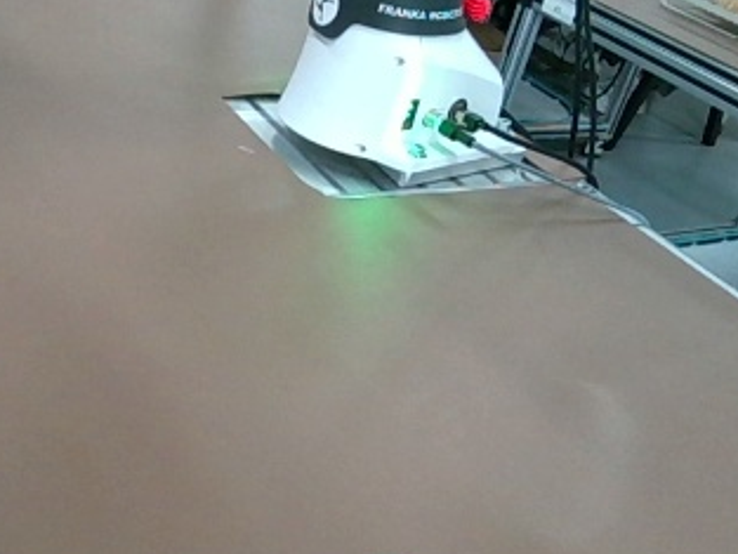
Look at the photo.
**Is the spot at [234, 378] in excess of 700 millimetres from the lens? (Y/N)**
N

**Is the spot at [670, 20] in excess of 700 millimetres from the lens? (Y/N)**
Y

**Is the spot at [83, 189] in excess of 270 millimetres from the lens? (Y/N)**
Y

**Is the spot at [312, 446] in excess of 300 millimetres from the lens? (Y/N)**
Y

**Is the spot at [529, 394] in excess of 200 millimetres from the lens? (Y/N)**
Y

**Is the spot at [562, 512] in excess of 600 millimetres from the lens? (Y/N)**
N

